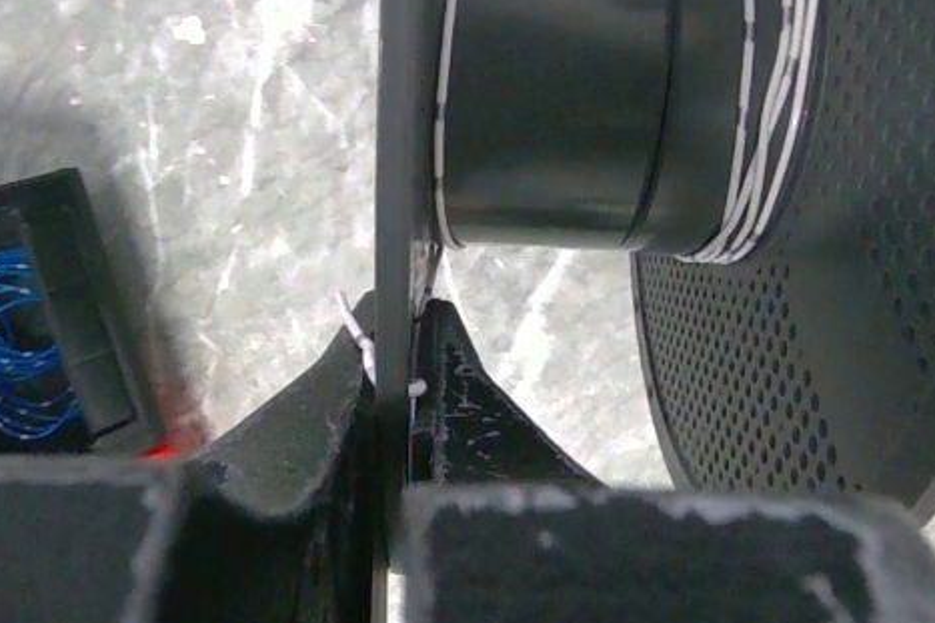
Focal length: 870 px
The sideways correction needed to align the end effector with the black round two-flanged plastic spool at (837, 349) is 6.4 centimeters to the right.
